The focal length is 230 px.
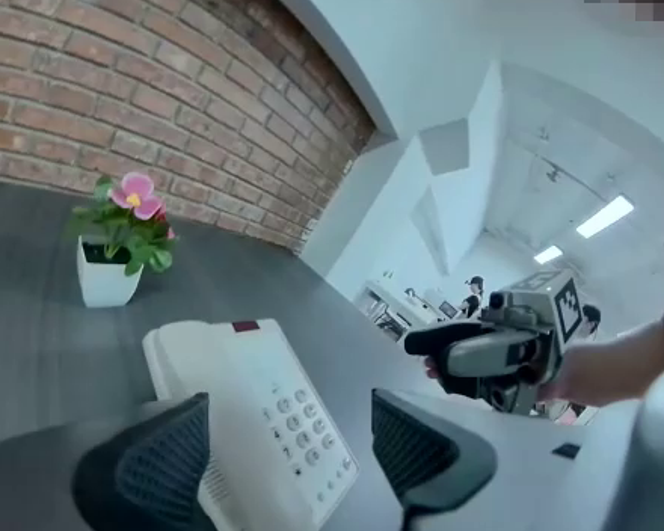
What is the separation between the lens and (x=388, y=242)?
49.68 inches

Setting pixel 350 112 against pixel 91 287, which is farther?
pixel 350 112

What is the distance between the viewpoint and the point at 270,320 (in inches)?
10.44

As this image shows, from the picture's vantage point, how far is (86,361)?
0.126m

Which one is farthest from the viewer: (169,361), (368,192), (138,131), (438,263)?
(438,263)

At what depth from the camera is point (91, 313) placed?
16.6 centimetres

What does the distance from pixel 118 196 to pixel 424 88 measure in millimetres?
1159

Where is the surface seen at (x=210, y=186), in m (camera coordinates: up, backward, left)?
(0.241, -0.595, 0.347)

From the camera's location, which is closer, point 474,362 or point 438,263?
point 474,362

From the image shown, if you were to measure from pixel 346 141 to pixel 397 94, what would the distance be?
0.267m

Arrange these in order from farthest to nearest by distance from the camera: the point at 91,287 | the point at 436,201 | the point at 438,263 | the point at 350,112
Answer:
the point at 438,263, the point at 436,201, the point at 350,112, the point at 91,287

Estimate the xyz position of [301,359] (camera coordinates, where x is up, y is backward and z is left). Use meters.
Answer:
(-0.156, -0.356, 0.048)

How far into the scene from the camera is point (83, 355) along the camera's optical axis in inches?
5.00

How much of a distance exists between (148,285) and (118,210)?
14.3cm

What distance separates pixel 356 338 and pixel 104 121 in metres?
0.799

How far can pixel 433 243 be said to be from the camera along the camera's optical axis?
283.0cm

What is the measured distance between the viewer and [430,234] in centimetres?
248.3

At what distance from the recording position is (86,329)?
0.148 meters

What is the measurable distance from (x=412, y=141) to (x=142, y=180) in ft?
3.250

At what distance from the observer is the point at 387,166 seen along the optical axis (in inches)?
36.90

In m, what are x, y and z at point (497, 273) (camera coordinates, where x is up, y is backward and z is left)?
(-0.125, -4.545, -3.543)

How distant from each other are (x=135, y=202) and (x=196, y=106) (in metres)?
0.453

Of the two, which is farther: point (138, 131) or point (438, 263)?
point (438, 263)
